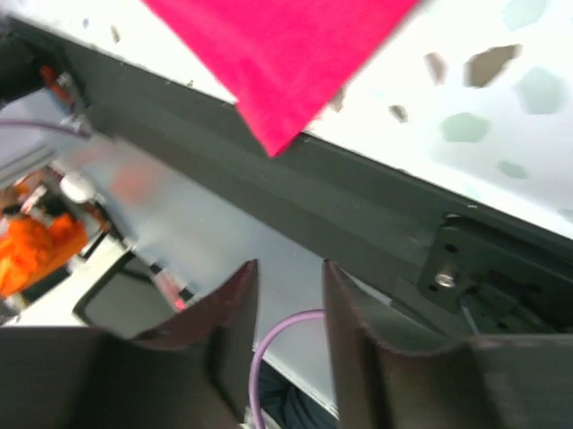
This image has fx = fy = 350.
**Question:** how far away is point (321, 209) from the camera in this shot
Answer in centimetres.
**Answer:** 25.1 cm

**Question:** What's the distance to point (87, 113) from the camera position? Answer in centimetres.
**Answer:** 44.3 cm

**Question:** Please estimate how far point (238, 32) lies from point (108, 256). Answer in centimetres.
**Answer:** 153.2 cm

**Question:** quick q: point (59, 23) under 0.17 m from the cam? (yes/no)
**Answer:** No

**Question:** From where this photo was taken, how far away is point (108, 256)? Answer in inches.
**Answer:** 59.0 in

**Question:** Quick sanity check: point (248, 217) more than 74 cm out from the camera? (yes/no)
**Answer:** No

